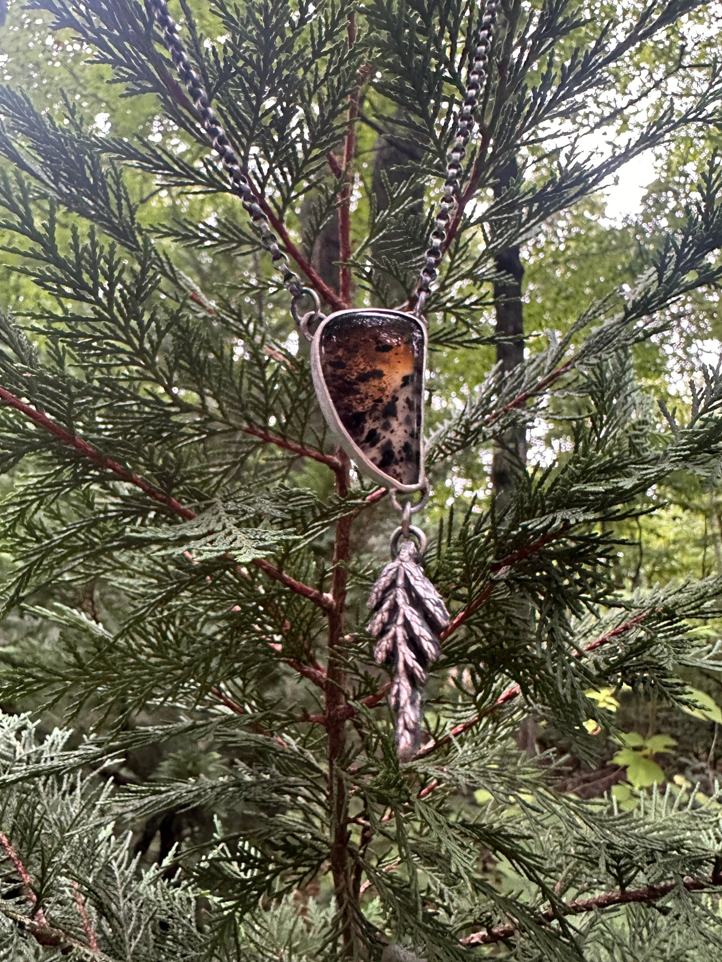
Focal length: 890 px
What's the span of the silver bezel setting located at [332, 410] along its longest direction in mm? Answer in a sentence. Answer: My estimate is 29 mm.
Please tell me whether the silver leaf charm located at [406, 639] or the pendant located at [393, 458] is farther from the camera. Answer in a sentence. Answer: The pendant is more distant.
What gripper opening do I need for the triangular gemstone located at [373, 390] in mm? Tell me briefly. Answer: 17 mm or so.
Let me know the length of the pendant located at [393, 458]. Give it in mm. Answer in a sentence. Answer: It's 70 mm long.
